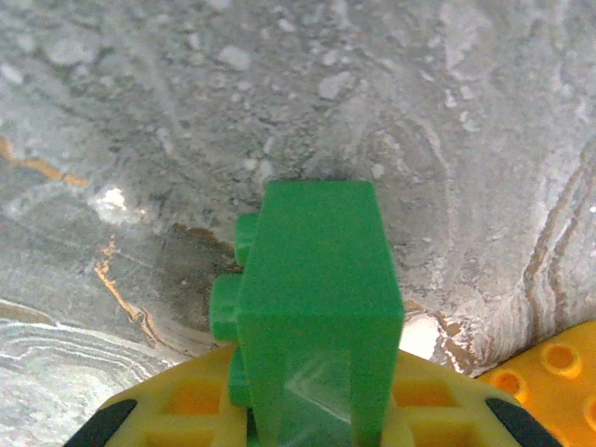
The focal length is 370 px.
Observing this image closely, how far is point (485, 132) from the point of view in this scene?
6.7 cm

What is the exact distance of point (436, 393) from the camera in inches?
2.51

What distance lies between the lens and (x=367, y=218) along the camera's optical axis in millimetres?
57

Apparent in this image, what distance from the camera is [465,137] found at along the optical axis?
0.067m

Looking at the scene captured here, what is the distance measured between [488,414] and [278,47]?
6.6 cm

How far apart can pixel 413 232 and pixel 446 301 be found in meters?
0.026

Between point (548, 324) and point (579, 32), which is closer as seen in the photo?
point (579, 32)

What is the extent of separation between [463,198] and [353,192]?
1.06 inches

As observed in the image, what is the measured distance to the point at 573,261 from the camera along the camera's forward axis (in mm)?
91

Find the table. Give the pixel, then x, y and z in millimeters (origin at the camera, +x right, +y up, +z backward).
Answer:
(420,112), at (20, 19, -63)

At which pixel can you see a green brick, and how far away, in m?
[317, 278], 0.048 m

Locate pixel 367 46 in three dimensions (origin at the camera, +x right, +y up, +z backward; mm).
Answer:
(10, 27, -56)

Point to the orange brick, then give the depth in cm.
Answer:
(559, 364), 10.1 cm

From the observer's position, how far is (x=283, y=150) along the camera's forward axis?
0.063 meters

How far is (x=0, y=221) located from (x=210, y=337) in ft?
0.158

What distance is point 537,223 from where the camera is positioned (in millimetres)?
82

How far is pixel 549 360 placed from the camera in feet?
0.337

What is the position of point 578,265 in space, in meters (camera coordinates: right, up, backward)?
(0.071, -0.011, -0.092)

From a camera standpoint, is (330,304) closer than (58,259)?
Yes

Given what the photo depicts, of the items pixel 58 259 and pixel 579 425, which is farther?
pixel 579 425
